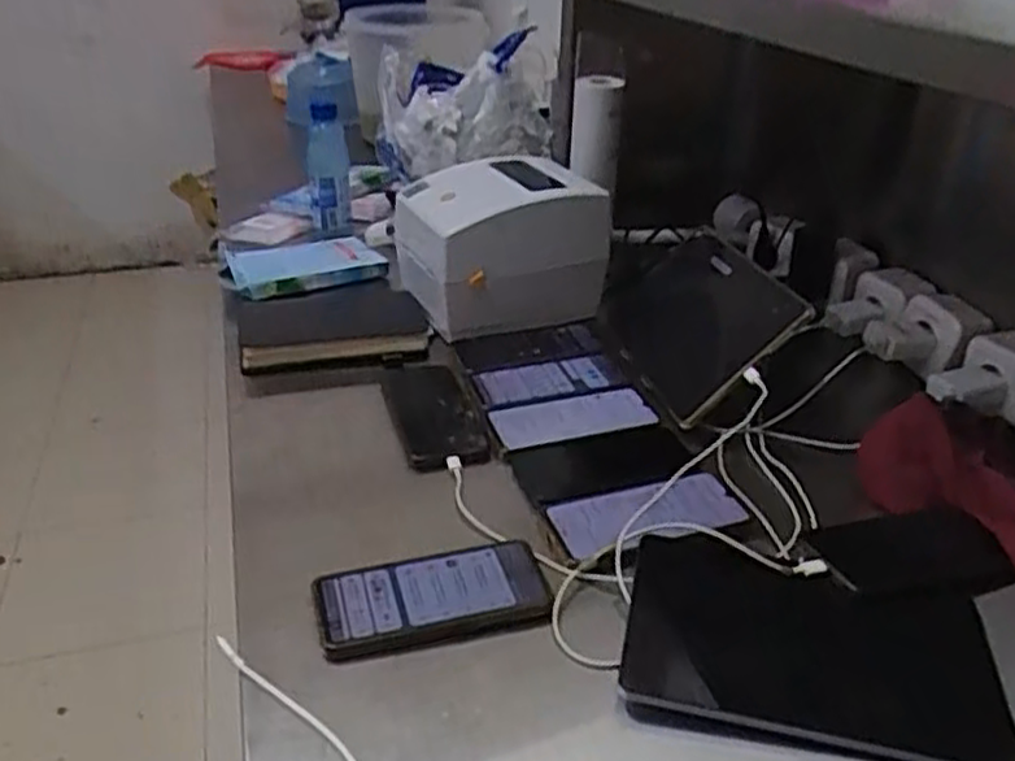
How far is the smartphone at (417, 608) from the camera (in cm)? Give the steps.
Edge pixels: (317, 622), (546, 579)
Real size across the view ≈ 17.7 cm
Size in pixels = sqrt((546 - 317)^2 + (622 - 579)^2) = 233 px
Focal length ≈ 890 px
Depth = focal length * real size / size in pixels = 890 * 17.7 / 233 = 67.6 cm
